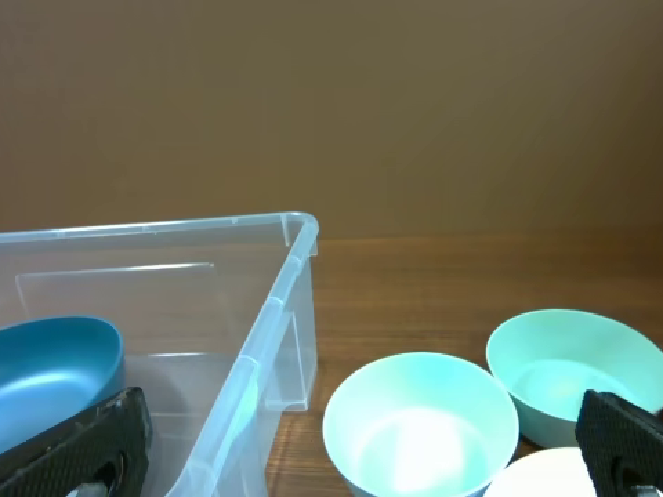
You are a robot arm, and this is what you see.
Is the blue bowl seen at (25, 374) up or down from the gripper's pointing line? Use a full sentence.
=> In the end effector's frame, pointing straight at the blue bowl seen at (25, 374) requires the gripper to move down.
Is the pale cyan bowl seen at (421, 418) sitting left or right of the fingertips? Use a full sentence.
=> Relative to the end effector, the pale cyan bowl seen at (421, 418) falls on the right.
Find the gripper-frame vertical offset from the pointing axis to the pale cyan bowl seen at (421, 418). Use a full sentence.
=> The TCP, moving up or down in gripper coordinates to center on the pale cyan bowl seen at (421, 418), needs to go 17.8 centimetres down.
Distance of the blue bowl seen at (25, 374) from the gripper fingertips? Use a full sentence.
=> The blue bowl seen at (25, 374) lies roughly 41.2 centimetres from the fingertips.
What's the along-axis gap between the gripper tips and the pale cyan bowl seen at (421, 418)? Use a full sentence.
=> Depth-wise, along the approach, the pale cyan bowl seen at (421, 418) lies in front of the fingers by 17.3 centimetres.
